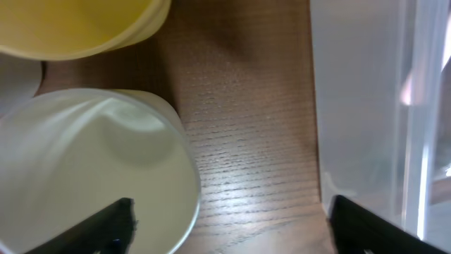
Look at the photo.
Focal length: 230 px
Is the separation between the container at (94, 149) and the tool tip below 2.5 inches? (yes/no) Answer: no
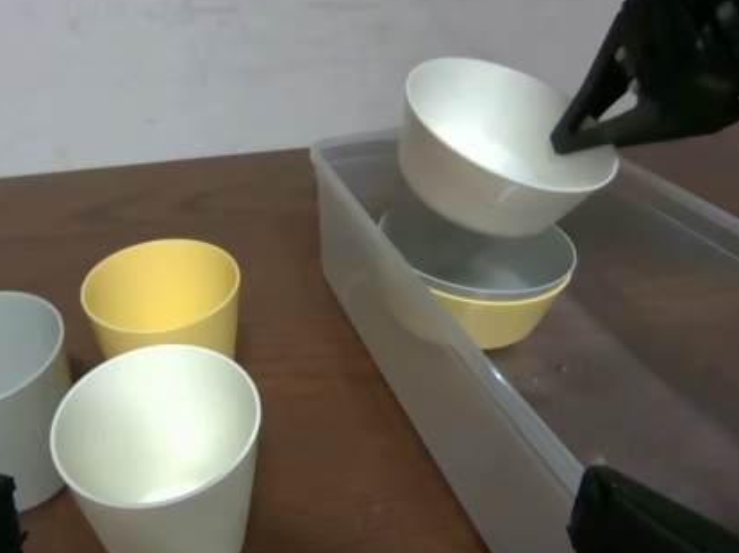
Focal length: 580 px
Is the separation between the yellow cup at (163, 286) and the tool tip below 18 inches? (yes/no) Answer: yes
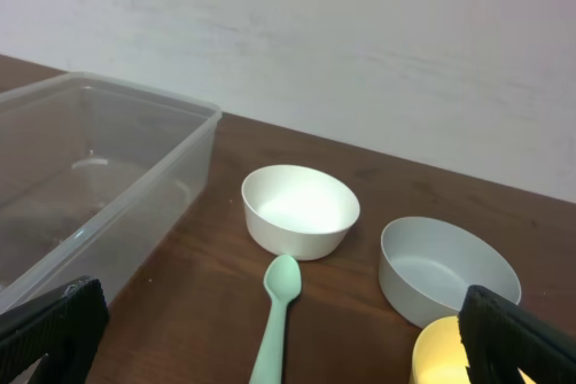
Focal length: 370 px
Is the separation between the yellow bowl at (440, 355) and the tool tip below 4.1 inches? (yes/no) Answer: no
